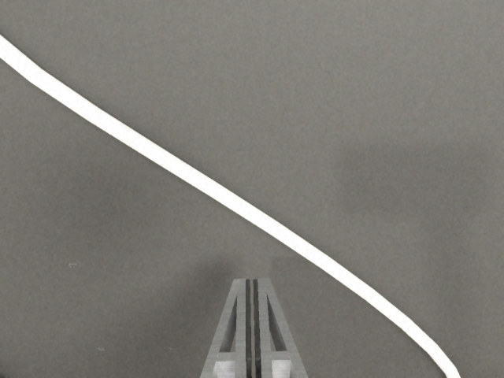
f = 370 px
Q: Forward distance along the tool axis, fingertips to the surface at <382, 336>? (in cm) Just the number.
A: 3.1
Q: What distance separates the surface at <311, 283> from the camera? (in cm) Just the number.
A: 16.1
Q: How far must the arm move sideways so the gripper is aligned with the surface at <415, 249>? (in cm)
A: right by 6.7
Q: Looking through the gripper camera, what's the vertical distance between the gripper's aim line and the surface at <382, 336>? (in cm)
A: down by 5.7
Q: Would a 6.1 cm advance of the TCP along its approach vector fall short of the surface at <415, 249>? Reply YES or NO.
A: NO.
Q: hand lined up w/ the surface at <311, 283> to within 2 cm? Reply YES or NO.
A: NO.
